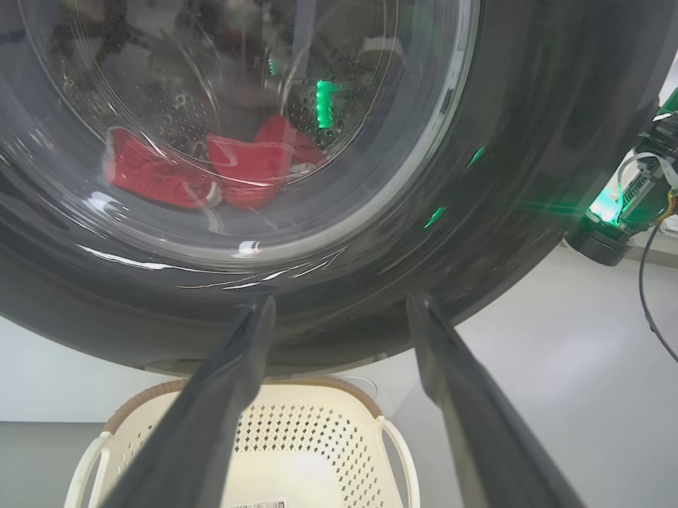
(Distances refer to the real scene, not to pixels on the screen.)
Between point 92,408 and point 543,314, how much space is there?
3.319ft

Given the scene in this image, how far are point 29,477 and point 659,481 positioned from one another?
96.1 centimetres

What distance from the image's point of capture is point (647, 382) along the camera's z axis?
813 mm

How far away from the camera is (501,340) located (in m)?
0.810

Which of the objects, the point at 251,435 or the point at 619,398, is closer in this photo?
the point at 251,435

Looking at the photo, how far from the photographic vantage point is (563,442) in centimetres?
60.9

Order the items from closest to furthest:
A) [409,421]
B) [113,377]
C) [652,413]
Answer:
1. [113,377]
2. [409,421]
3. [652,413]

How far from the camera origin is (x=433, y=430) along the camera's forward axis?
1.818ft

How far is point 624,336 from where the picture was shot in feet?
3.143

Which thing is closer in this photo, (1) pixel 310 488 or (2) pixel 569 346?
(1) pixel 310 488

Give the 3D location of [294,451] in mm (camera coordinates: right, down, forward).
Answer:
(-59, 263, 461)

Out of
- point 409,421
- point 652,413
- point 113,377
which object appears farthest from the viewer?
point 652,413

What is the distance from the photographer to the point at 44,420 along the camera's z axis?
39.8cm

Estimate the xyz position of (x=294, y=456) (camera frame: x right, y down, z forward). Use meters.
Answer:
(-0.059, 0.269, 0.460)

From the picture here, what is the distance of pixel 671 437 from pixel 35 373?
1091 millimetres

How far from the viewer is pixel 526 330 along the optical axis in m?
0.868

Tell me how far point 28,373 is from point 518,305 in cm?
101.9

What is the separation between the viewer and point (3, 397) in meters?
0.360

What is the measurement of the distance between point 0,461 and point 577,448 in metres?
0.850

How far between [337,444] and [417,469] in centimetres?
14.0

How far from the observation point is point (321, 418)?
0.442m

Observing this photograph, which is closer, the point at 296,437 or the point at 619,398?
the point at 296,437

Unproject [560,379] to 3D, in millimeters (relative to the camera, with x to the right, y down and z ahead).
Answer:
(481, 275, 745)
